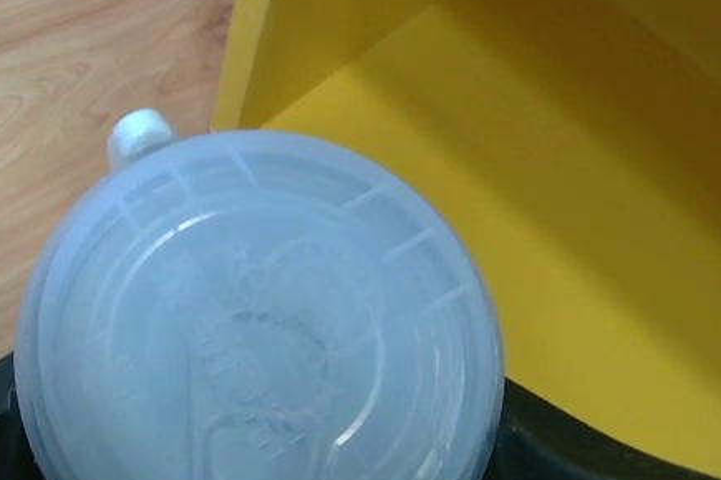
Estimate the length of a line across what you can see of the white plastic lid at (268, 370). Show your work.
Physical size ≈ 6.8 cm
Opposite edges: (22, 319), (495, 418)
Size in the image = √((495 − 22)² + (418 − 319)²) = 483 px
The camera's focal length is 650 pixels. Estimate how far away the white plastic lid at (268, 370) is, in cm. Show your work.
Depth = focal length × physical size ÷ size in the image = 650 × 6.8 ÷ 483 = 9.2 cm
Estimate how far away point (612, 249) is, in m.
0.268
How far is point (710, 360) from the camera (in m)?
0.253
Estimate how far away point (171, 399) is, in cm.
8.6
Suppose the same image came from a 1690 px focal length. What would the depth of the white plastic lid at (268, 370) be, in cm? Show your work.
Depth = focal length × physical size ÷ size in the image = 1690 × 6.8 ÷ 483 = 23.8 cm
